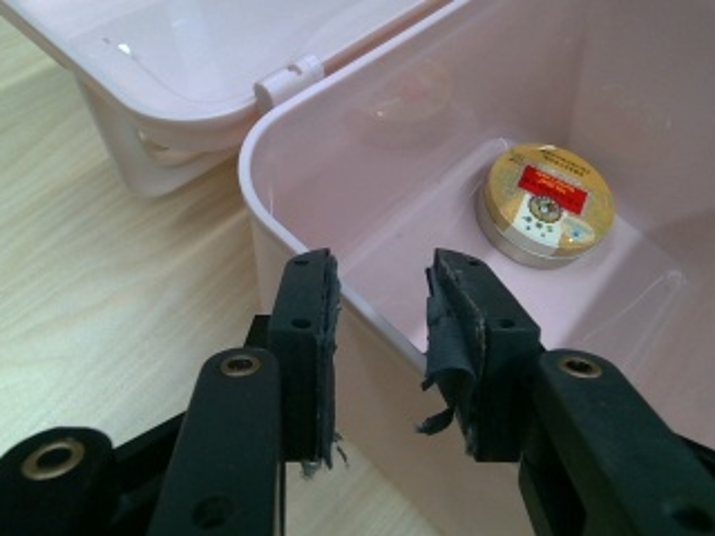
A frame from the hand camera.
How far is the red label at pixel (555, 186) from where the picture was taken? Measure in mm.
267 millimeters.
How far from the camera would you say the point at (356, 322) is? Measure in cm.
9.4 centimeters.
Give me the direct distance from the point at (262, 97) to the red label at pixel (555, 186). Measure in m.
0.189 meters.
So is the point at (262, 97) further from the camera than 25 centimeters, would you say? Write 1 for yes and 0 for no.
0
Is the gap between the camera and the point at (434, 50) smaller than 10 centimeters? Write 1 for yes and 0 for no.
0
